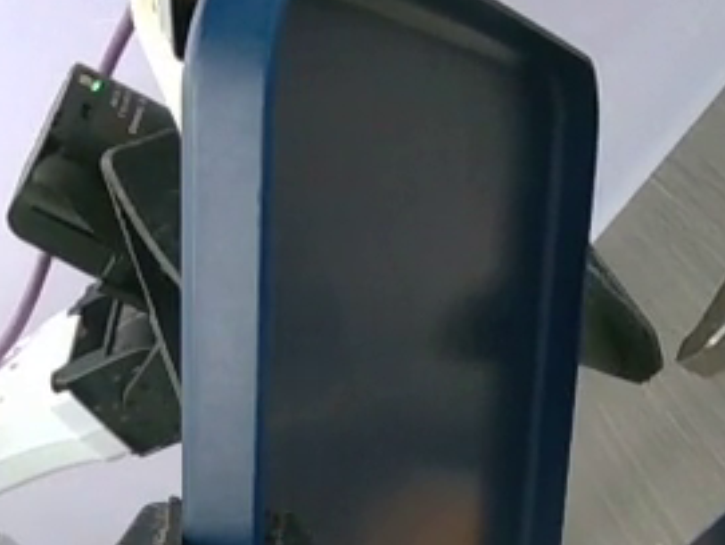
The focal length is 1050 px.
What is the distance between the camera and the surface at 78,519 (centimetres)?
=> 97.1 centimeters.
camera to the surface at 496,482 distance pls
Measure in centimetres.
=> 24.8 centimeters.
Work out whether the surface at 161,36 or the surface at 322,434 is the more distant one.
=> The surface at 161,36.
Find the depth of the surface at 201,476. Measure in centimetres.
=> 11.8 centimeters.
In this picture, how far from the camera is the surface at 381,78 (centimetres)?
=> 18.4 centimeters.
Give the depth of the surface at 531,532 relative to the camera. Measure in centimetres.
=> 26.8 centimeters.
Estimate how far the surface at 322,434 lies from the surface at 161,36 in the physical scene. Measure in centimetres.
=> 19.3 centimeters.
